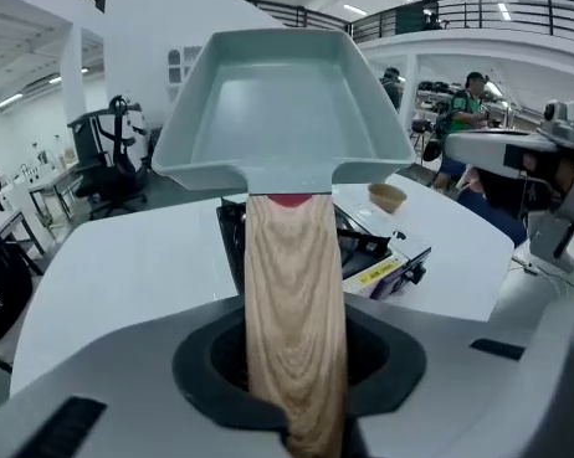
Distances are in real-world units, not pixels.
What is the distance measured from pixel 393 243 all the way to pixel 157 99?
11.728ft

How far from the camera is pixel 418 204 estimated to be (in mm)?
541

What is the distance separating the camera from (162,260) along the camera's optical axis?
339 millimetres

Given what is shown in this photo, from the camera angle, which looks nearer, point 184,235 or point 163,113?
point 184,235

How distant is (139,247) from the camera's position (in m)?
0.356

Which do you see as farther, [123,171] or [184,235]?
[123,171]

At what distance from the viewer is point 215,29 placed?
72.16 inches

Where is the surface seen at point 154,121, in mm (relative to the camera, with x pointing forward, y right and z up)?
(2345, -2190, 1669)

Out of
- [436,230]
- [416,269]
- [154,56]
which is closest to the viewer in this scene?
[416,269]

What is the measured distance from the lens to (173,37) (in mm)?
1683

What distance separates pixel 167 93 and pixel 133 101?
0.572 m

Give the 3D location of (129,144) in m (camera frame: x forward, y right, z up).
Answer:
(1.734, -1.939, 0.945)

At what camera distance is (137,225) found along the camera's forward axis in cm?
40.9

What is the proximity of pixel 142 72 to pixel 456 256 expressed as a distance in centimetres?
388.1

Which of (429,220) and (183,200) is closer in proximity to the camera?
(429,220)

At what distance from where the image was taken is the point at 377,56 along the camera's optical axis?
9.794 ft

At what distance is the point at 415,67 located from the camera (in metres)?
2.450

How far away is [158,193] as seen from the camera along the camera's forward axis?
6.611 feet

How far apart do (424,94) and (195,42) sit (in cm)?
442.1

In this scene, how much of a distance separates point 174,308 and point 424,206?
702 millimetres

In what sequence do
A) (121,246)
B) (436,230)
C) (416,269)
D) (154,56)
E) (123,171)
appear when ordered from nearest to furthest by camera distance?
(416,269), (121,246), (436,230), (123,171), (154,56)

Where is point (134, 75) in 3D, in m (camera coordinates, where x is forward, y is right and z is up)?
(1.797, -2.418, 2.253)

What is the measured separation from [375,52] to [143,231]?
17.899 feet
